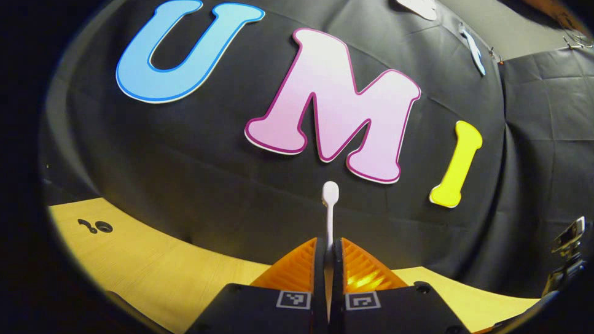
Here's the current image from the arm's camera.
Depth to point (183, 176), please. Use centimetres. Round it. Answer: 35 cm
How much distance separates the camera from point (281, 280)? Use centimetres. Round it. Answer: 9 cm
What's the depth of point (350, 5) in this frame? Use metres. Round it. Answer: 0.33 m
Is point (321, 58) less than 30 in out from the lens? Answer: yes
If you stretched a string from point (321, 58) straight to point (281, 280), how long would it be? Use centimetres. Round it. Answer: 41 cm
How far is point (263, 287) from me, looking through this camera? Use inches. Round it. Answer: 3 in
